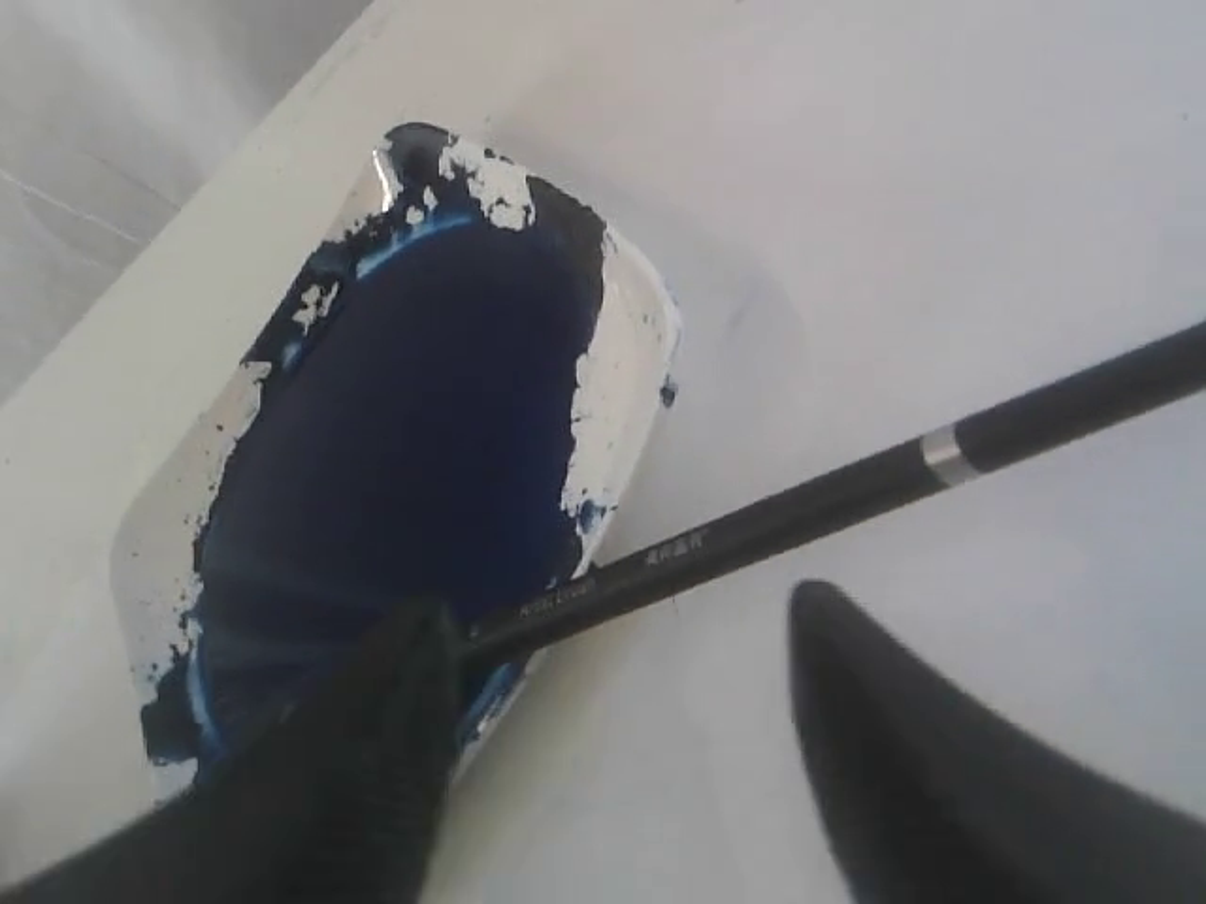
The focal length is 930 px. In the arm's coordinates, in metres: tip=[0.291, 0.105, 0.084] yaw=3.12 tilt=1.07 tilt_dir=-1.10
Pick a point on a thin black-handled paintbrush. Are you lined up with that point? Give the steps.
Thin black-handled paintbrush: at (754, 530)
Spot straight below the gripper: (897, 770)
Offset right in the image: about -0.005 m
Offset up in the image: about 0.037 m
Image right, in the arm's axes = (cos(yaw), sin(yaw)) = (cos(3.12), sin(3.12)) = (-1.000, 0.022)
Image up, in the arm's axes = (-sin(yaw), cos(yaw)) = (-0.022, -1.000)
Move = offset right * image right + offset up * image up = -0.005 * (-1.000, 0.022) + 0.037 * (-0.022, -1.000) = (0.004, -0.037) m
Goal = tip + move = (0.291, 0.105) + (0.004, -0.037) = (0.295, 0.068) m
Length of the move = sqrt(0.004^2 + (-0.037)^2) = 0.037 m
Lined up (within 0.02 m)? 0.037 >= 0.02, so no
